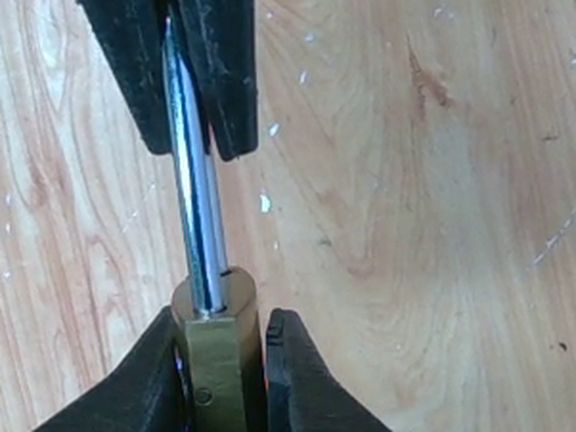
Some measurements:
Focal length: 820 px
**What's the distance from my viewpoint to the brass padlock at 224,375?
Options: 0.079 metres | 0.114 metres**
0.114 metres

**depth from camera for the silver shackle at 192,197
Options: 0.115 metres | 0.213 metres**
0.115 metres

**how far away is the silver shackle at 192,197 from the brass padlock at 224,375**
0.025 metres.

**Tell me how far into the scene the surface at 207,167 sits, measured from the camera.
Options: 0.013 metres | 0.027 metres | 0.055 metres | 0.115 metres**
0.115 metres

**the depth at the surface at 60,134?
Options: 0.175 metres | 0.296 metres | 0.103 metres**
0.296 metres

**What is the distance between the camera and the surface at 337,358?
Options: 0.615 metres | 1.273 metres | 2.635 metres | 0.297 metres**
0.297 metres

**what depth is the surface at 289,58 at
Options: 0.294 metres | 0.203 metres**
0.294 metres

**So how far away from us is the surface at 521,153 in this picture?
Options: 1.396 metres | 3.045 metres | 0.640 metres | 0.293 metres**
0.293 metres

